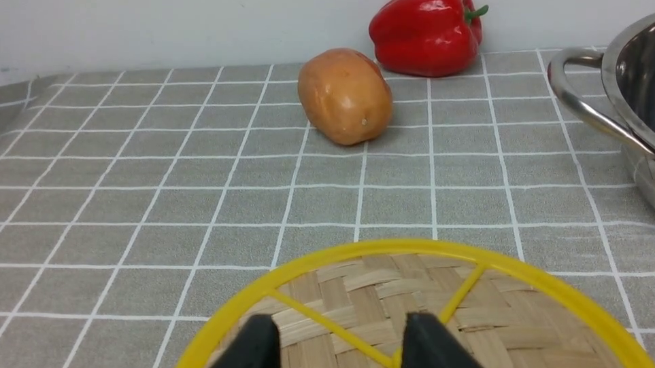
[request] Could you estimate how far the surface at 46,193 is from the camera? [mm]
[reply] 411
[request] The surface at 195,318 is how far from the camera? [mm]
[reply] 312
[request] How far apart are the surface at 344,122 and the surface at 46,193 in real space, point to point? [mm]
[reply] 204
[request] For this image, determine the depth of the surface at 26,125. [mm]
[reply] 491
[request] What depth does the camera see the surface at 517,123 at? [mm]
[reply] 437
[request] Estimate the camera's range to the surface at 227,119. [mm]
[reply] 475
